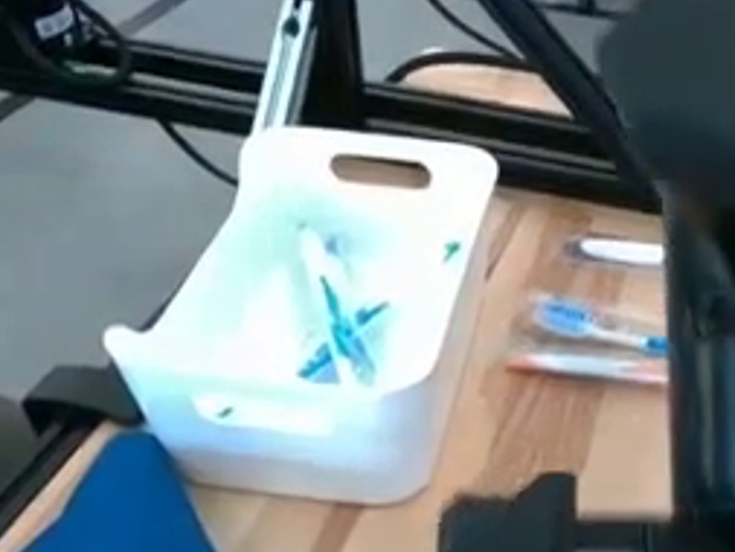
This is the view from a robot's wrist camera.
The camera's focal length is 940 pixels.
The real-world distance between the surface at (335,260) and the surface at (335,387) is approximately 15.3 centimetres.
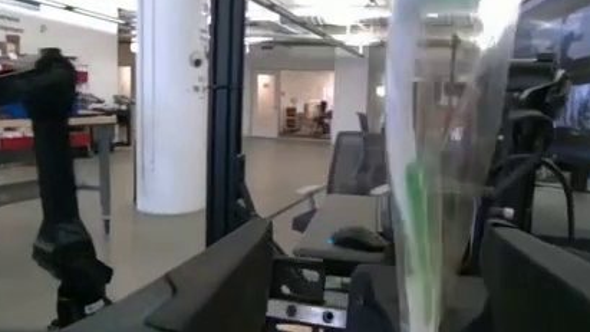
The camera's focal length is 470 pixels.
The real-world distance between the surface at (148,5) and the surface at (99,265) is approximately 383.2 centimetres.
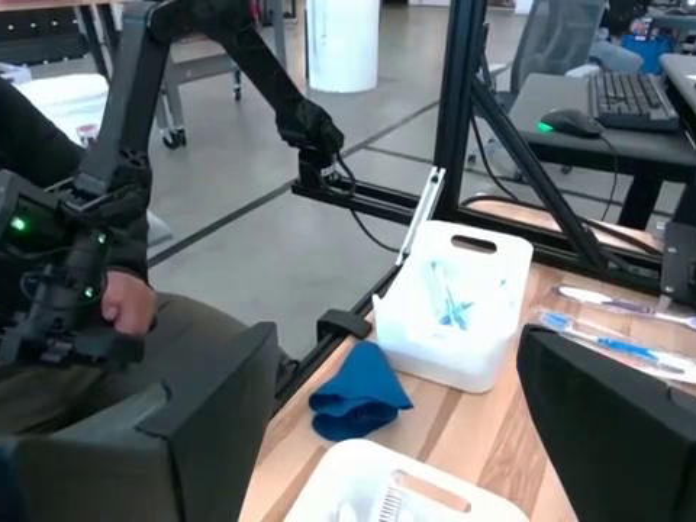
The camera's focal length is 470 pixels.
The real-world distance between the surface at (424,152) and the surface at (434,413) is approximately 297.6 centimetres.
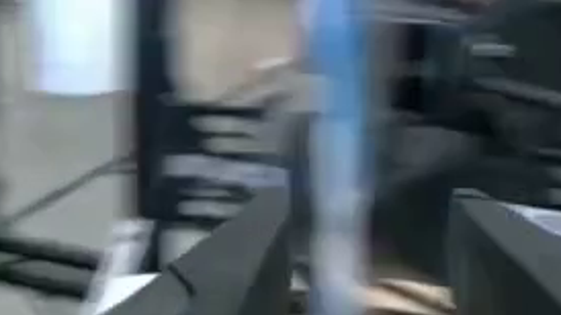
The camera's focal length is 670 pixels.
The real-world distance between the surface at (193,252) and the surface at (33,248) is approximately 77.2 centimetres.
